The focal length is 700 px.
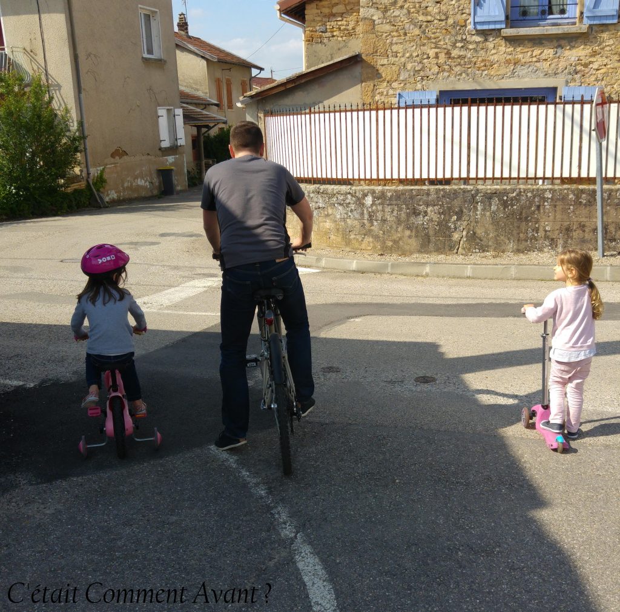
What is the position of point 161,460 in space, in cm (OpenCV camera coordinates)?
(-92, 96, 437)

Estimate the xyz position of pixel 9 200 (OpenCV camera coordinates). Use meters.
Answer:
(-8.48, -2.97, 19.91)

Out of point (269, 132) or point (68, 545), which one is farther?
point (269, 132)

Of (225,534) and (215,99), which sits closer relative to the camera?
(225,534)

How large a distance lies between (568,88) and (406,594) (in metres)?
14.6

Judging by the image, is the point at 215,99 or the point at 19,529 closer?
the point at 19,529

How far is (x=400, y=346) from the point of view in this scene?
6.75 meters

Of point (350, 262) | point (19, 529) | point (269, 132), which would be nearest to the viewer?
point (19, 529)

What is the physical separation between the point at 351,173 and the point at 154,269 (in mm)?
3854

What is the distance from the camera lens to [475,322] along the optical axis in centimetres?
766

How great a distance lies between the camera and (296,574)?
3.11 metres

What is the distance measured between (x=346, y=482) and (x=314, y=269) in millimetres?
7650

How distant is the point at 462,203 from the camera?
11.3 metres

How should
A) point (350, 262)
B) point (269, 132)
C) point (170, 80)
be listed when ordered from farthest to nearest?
point (170, 80) > point (269, 132) > point (350, 262)

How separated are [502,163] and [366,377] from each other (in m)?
6.95

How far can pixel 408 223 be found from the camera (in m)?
11.6

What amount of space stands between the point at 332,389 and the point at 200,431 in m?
1.22

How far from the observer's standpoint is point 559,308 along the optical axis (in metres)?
4.29

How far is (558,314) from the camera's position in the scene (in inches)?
170

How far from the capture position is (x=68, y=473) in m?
4.23

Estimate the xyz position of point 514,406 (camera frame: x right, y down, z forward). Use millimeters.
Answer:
(1490, 728, 5121)

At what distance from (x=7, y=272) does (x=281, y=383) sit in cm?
886

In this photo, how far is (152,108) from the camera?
26.8 m
